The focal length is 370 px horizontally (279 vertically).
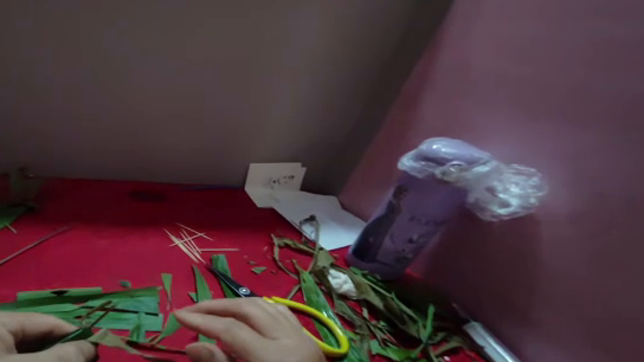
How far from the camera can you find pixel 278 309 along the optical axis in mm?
272

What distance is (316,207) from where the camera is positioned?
0.634m

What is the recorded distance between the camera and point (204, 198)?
1.938ft

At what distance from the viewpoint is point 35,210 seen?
0.384 m

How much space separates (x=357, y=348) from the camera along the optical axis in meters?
0.385

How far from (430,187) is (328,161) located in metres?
0.277

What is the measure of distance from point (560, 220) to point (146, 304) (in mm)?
393

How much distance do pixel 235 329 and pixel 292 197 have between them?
1.452 ft

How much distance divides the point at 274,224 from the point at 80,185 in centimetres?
30.2

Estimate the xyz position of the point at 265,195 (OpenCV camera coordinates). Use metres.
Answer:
(-0.093, 0.034, 0.647)

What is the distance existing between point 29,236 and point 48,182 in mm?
145

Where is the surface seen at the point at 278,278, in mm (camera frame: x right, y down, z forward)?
(-50, 151, 450)

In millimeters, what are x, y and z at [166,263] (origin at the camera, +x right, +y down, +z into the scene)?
(-169, 128, 396)

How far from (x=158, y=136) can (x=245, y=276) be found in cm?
35.6

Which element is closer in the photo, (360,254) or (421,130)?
(360,254)

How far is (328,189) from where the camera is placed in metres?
0.722

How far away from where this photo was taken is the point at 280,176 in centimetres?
68.0

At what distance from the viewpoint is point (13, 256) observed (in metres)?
0.313

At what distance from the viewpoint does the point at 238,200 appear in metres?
0.608
